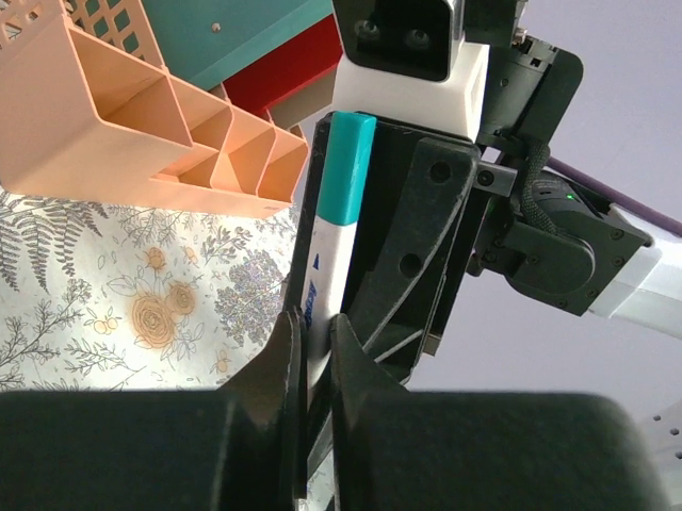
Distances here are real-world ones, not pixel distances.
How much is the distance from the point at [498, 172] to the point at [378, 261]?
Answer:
My estimate is 56 millimetres.
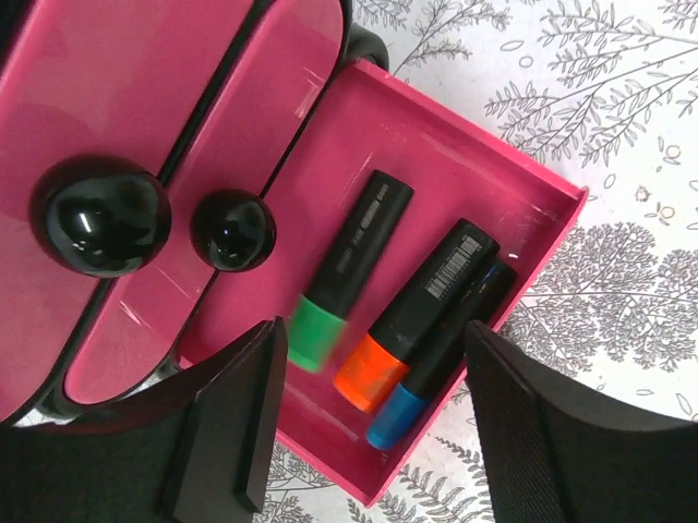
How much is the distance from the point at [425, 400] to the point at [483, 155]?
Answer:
My estimate is 117 millimetres.
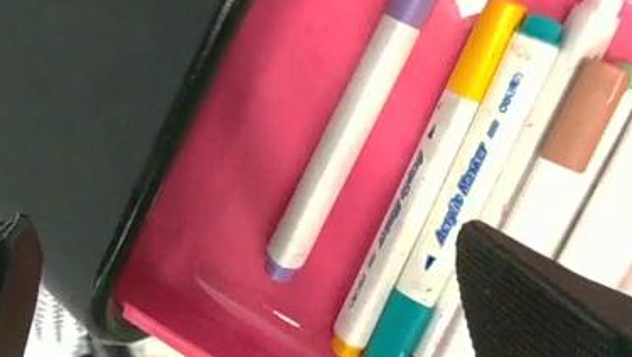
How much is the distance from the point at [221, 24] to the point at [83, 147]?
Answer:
My estimate is 58 millimetres.
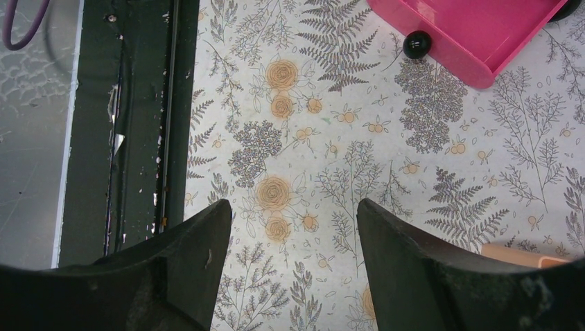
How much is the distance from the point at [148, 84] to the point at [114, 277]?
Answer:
My estimate is 386 millimetres.
